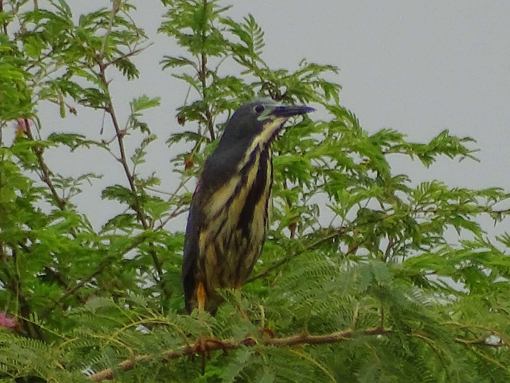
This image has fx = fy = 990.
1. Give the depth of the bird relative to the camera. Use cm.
I'd estimate 93 cm.
